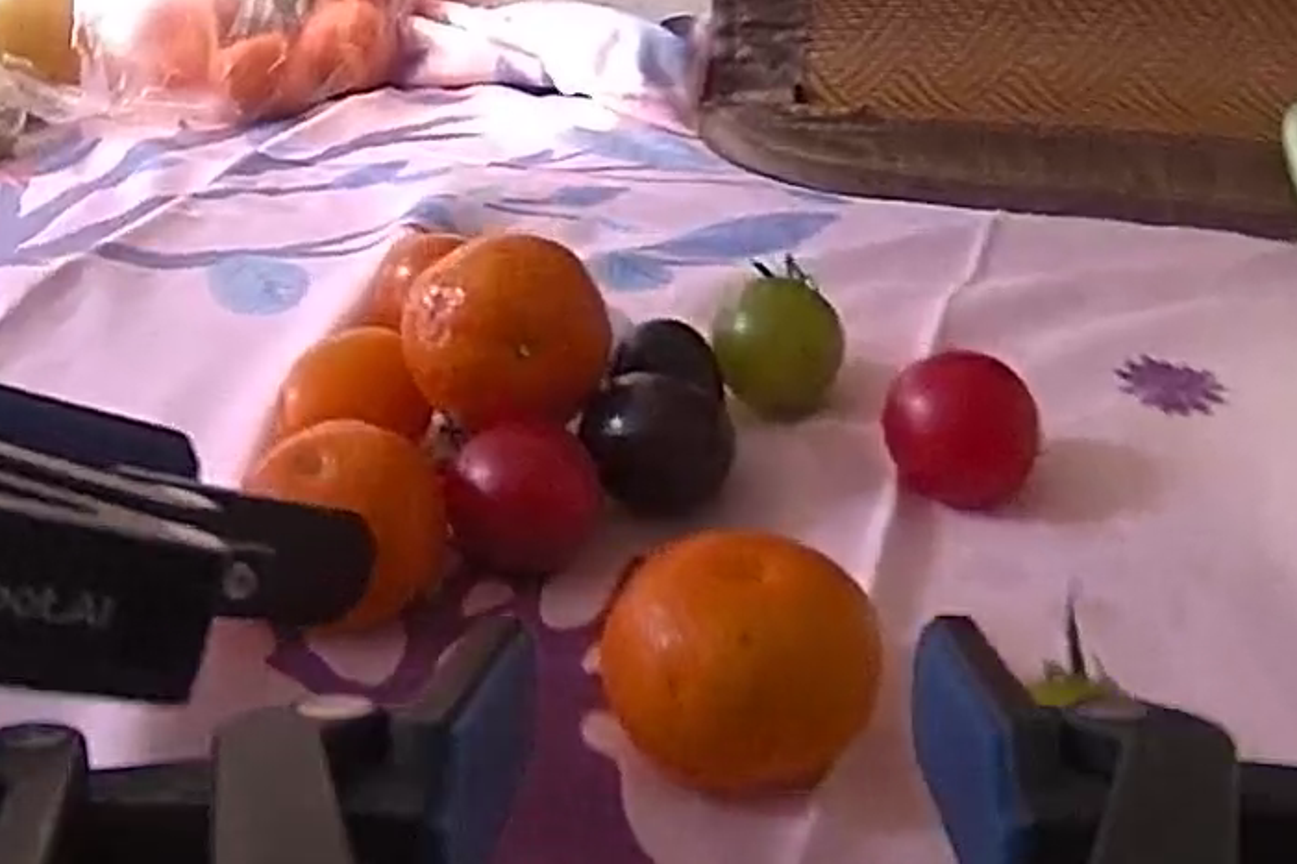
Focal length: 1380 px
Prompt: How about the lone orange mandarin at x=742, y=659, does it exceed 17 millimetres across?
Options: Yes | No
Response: Yes

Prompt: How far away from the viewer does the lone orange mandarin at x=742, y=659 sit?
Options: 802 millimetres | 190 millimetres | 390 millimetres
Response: 190 millimetres

